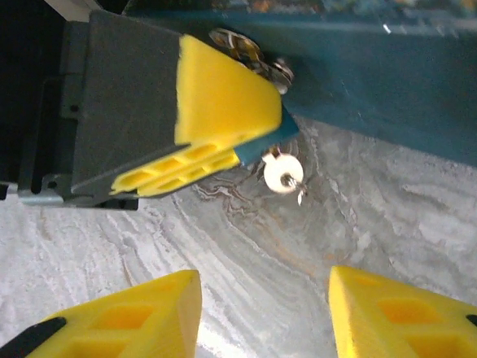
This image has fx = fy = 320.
> Does the straight-line distance between the gripper's fingertips and the small teal padlock at <267, 140> exceed 30 millimeters?
(A) Yes
(B) No
(A)
> In a straight line, is the lock at <248, 51> within 160 millimeters of where the gripper's fingertips are?
(A) Yes
(B) No
(A)
